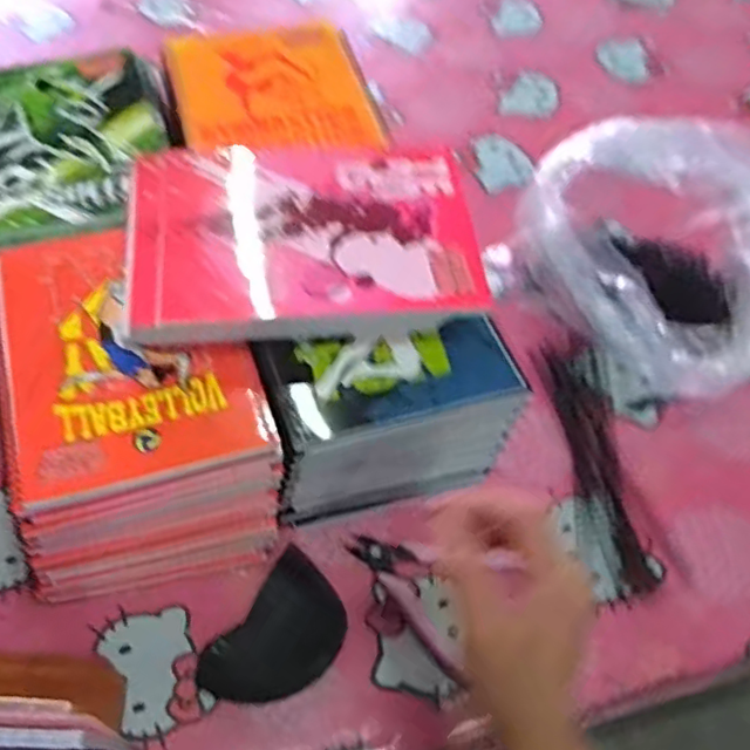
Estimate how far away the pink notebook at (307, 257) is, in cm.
45.7
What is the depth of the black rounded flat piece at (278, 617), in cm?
45.1
